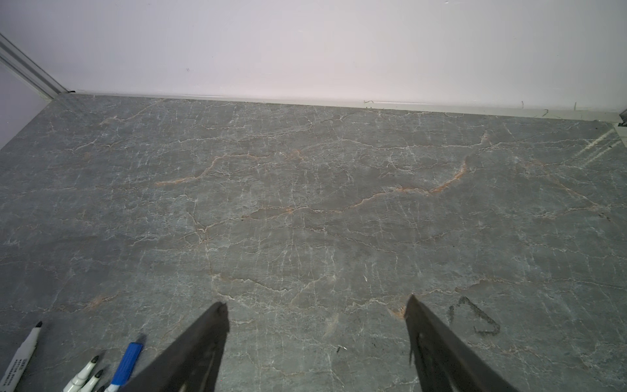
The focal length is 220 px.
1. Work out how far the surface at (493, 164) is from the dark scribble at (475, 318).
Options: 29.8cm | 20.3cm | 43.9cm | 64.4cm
20.3cm
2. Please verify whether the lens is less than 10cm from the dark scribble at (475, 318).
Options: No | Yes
No
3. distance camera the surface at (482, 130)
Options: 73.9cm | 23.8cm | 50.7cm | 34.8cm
34.8cm
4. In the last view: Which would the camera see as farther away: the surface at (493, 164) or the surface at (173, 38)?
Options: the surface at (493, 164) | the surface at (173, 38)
the surface at (173, 38)
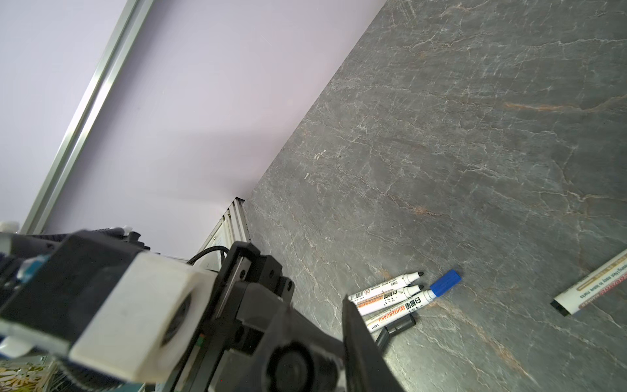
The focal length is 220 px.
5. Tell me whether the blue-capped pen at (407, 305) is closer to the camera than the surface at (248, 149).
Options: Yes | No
Yes
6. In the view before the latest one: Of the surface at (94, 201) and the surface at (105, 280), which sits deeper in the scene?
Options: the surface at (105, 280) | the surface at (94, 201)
the surface at (94, 201)
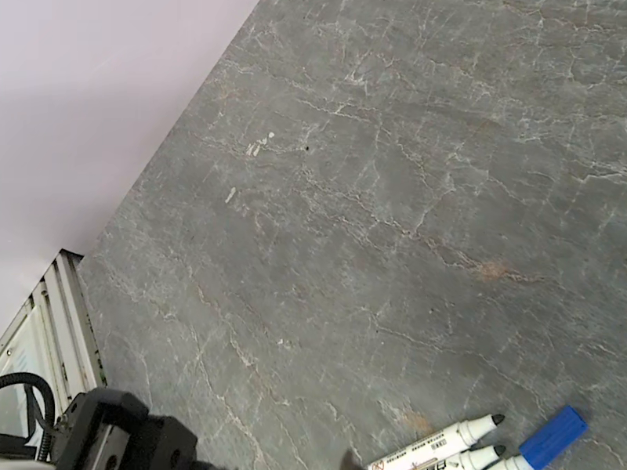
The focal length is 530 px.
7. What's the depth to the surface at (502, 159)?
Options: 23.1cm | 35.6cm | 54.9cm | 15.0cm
35.6cm
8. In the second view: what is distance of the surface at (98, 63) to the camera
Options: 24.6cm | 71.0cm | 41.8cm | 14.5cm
41.8cm
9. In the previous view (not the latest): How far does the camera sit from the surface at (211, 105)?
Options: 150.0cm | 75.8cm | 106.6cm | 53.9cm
53.9cm
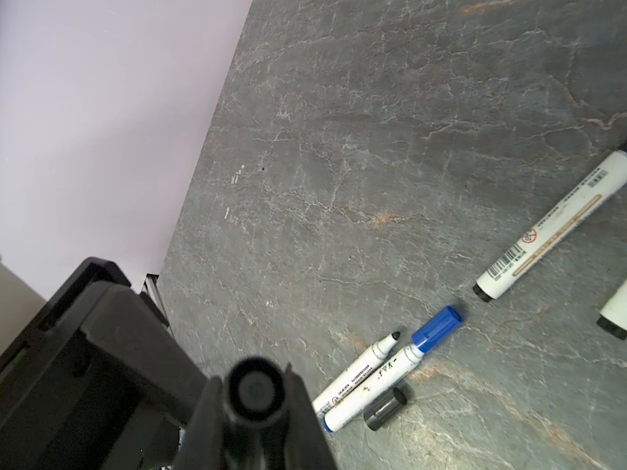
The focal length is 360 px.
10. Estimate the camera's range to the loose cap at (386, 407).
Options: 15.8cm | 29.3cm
29.3cm
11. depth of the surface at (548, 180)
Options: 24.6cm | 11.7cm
24.6cm
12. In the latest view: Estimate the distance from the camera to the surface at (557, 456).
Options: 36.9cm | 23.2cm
23.2cm
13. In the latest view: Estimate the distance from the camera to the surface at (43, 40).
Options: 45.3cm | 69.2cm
45.3cm
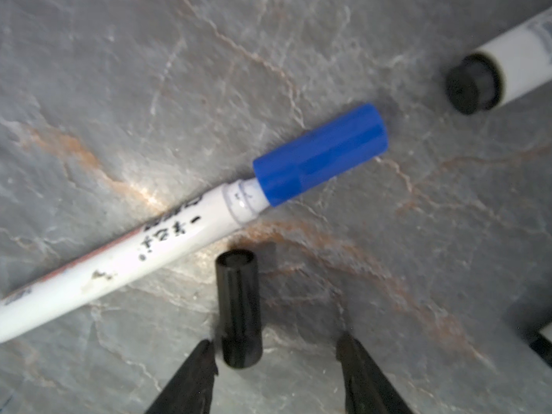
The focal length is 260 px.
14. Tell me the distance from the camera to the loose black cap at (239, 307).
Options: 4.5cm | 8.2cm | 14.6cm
8.2cm
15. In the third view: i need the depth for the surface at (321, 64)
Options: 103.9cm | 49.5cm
49.5cm
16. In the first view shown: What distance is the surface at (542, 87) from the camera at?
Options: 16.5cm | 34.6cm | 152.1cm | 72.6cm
34.6cm
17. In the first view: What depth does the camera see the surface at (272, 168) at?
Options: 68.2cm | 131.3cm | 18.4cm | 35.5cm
35.5cm
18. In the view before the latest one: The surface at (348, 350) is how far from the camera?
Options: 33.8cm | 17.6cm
33.8cm
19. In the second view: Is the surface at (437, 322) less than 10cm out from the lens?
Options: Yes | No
No
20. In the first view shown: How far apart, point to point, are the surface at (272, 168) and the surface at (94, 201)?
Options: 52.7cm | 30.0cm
30.0cm
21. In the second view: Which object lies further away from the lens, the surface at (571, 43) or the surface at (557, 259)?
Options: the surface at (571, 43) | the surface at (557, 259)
the surface at (571, 43)
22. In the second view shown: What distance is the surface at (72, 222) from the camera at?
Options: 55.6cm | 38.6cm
55.6cm
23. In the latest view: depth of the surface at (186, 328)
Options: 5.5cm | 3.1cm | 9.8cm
9.8cm
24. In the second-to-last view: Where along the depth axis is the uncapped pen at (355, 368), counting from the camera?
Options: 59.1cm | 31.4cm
31.4cm
